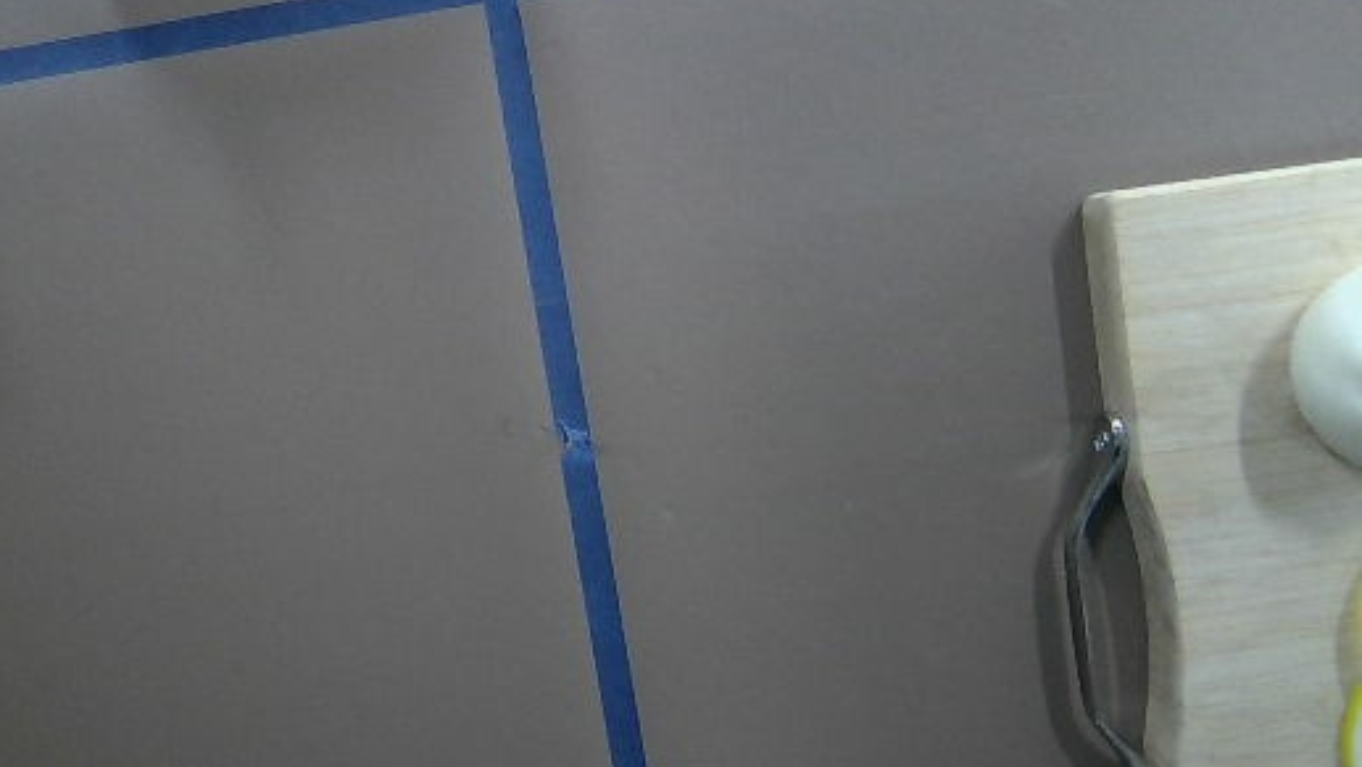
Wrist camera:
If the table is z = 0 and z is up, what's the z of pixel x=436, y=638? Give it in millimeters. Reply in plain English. It's 0 mm up.
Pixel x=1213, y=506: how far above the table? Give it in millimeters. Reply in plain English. It's 16 mm up.
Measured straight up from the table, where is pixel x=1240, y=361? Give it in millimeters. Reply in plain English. Its height is 16 mm.
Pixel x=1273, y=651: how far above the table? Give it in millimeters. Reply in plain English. Its height is 16 mm.
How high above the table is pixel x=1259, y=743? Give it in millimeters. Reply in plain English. It's 16 mm up.
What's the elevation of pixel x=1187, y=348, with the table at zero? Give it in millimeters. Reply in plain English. It's 16 mm up.
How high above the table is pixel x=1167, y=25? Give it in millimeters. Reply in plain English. Its height is 0 mm.
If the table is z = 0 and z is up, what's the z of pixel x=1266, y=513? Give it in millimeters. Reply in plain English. It's 17 mm up.
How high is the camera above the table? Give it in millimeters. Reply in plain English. It's 357 mm up.
